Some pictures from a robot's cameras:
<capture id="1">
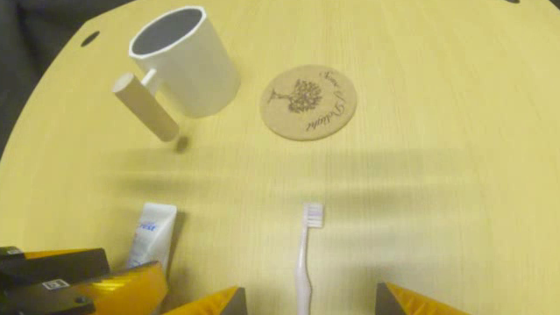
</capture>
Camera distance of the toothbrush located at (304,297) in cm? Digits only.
17.9
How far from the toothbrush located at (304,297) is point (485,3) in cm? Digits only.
50.3
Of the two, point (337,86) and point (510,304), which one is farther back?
point (337,86)
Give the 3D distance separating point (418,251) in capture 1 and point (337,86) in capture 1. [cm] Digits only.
18.4
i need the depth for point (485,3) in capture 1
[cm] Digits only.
28.8
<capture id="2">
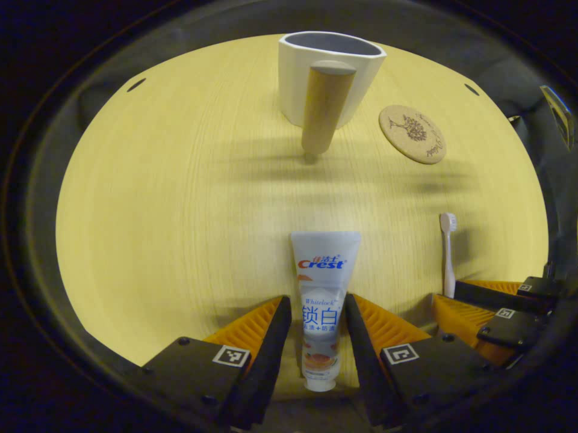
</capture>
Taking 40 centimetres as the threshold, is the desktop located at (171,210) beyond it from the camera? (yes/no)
No
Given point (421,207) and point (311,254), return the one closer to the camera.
point (311,254)
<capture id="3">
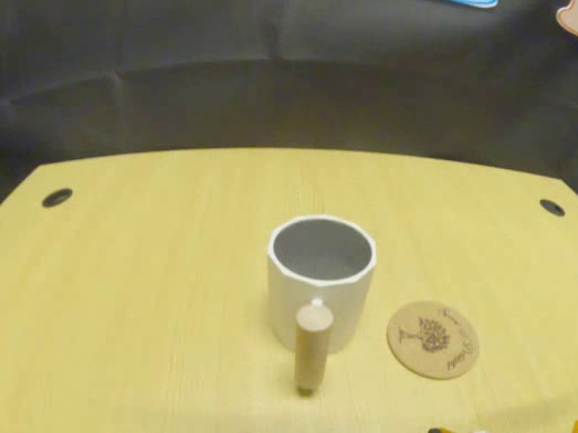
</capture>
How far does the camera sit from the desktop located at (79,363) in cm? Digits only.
26.3
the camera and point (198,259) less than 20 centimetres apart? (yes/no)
No
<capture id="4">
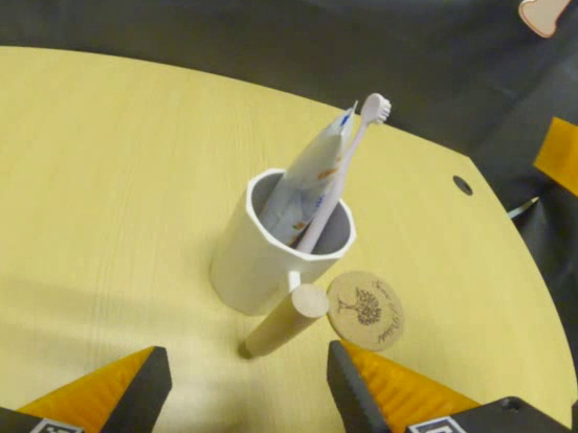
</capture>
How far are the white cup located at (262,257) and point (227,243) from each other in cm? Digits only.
4.1
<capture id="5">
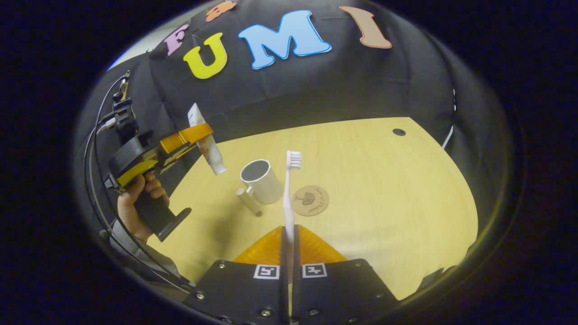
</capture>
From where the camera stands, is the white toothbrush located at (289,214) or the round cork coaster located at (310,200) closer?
white toothbrush
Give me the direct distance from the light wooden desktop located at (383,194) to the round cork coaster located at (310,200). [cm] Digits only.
18.2
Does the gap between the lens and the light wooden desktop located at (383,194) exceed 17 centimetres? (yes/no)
Yes
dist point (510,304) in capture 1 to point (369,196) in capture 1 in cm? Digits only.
16.2
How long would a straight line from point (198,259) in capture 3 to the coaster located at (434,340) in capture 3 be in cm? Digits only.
27.0
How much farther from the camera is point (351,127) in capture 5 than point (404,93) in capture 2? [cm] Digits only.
36.5
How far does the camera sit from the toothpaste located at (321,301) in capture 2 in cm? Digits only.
11.9
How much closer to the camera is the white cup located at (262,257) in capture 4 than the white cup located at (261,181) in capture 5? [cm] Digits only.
9.3
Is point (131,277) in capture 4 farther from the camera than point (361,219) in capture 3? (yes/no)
No
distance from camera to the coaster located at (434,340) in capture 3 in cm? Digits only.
29.6
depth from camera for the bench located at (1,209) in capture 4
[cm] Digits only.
22.8
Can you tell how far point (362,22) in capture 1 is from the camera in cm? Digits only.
31.0
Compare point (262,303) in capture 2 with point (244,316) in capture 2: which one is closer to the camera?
point (244,316) in capture 2
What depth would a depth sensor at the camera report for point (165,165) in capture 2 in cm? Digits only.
16.8
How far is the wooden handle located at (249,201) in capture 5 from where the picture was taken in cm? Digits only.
29.3
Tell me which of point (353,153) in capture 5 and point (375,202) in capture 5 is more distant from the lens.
point (353,153) in capture 5
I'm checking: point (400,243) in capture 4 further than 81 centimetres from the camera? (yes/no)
No
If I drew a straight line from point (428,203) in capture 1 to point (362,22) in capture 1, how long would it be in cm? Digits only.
26.2
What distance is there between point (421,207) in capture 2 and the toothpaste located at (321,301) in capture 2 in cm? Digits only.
13.7
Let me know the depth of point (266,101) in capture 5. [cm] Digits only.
58.8
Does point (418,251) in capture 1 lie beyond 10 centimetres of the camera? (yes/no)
Yes
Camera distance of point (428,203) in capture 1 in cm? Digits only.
19.5
